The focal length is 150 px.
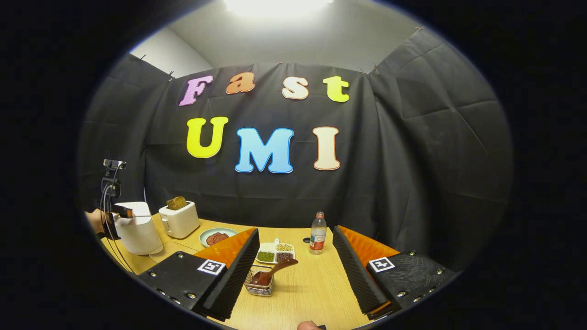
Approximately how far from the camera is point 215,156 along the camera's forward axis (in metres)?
0.828

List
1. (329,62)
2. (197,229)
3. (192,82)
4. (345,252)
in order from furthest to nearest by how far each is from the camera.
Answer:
(329,62)
(192,82)
(197,229)
(345,252)

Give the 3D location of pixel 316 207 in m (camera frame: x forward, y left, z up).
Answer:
(0.837, -0.127, -0.270)

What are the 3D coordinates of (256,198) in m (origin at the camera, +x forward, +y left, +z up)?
(0.833, 0.231, -0.208)

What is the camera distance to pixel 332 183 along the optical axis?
33.41 inches

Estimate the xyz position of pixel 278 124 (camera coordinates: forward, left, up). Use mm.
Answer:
(865, 105, 299)

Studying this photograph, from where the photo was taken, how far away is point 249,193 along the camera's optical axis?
83.3 cm

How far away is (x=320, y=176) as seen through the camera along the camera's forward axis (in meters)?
0.850

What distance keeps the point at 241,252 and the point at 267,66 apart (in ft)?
4.202

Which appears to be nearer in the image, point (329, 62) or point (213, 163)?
point (213, 163)

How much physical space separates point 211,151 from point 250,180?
1.117 ft

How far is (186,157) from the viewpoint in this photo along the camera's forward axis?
794 mm

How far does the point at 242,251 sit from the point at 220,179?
848mm

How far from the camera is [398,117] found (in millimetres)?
679

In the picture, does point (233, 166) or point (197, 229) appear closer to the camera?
point (197, 229)

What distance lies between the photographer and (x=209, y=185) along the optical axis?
81.8 centimetres

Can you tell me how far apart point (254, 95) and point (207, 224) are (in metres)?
0.983

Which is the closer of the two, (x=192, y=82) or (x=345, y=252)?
(x=345, y=252)

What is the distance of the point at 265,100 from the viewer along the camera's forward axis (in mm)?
870

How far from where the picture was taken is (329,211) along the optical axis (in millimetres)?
837

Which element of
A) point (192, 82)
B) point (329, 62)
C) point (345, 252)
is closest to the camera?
point (345, 252)

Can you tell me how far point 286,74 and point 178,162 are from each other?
1073 mm

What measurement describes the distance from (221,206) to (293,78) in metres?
1.129
